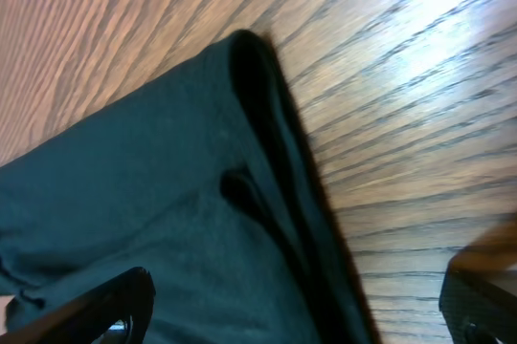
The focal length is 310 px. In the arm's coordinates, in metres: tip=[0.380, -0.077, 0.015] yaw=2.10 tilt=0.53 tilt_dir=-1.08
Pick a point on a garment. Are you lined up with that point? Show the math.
Garment: pixel (169, 189)
Spot straight below the gripper: (330, 244)
Offset right in the picture ≈ -0.084 m
Offset up in the picture ≈ 0.001 m
Picture right, in the arm's axes = (cos(yaw), sin(yaw)) = (cos(2.10), sin(2.10)) = (-0.505, 0.863)
Picture up, in the arm's axes = (-sin(yaw), cos(yaw)) = (-0.863, -0.505)
Move = offset right × picture right + offset up × picture up = -0.084 × (-0.505, 0.863) + 0.001 × (-0.863, -0.505) = (0.042, -0.073) m
Goal = tip + move = (0.380, -0.077) + (0.042, -0.073) = (0.422, -0.150) m
Length of the move = √(0.042² + (-0.073)²) = 0.084 m
Lined up (within 0.02 m)? 0.084 ≥ 0.02, so no
